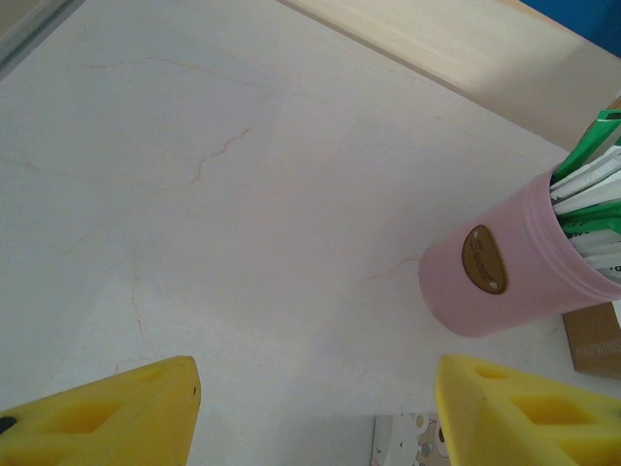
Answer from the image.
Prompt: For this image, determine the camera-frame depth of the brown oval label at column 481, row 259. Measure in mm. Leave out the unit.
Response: 305

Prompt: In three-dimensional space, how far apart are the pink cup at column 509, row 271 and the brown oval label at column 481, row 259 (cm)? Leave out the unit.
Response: 2.5

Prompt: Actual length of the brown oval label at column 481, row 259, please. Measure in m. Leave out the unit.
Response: 0.053

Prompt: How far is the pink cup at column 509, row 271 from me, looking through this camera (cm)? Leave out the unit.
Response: 28.4

